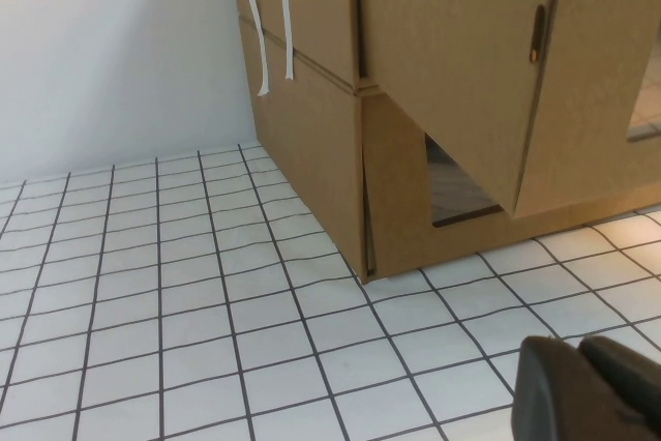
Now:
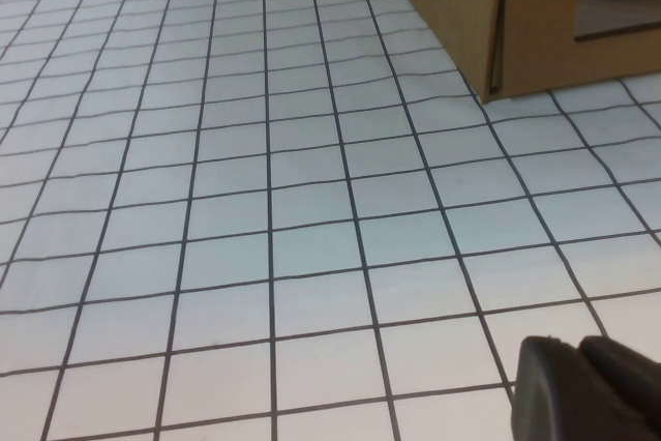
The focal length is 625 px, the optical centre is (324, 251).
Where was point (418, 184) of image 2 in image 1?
[308, 372]
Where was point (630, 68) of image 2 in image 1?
[485, 245]
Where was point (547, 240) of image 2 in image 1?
[430, 421]
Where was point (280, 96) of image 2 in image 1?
[173, 289]
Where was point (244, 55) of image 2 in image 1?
[137, 249]
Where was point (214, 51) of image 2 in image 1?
[108, 247]
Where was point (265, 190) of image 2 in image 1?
[157, 393]
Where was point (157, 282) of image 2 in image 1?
out of view
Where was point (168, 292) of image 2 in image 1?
out of view
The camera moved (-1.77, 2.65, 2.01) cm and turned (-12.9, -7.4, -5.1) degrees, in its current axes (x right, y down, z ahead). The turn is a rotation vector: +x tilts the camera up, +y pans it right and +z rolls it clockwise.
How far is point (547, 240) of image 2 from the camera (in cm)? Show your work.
Same point in image 1: (430, 421)
Lens distortion: small
Corrected for the turn = (430, 421) rotated by (12.9, 7.4, 5.1) degrees = (501, 291)
Disparity in y = 291 - 240 = 51 px
Pixels from centre = 291 - 251 = 40 px
Depth = (focal length × move down - pixels from centre × move ahead) / disparity = (625 × 2.65 - 40 × 2.01) / 51 = (1656.25 - 80.4) / 51 = 1575.85 / 51 = 30.9 cm
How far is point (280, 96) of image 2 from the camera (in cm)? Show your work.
Same point in image 1: (173, 289)
Lens distortion: small
Corrected for the turn = (173, 289) rotated by (12.9, 7.4, 5.1) degrees = (259, 138)
Disparity in y = 138 - 96 = 42 px
Pixels from centre = 138 - 251 = -113 px
Depth = (focal length × move down - pixels from centre × move ahead) / disparity = (625 × 2.65 - (-113) × 2.01) / 42 = (1656.25 - (-227.13)) / 42 = 1883.38 / 42 = 44.8 cm
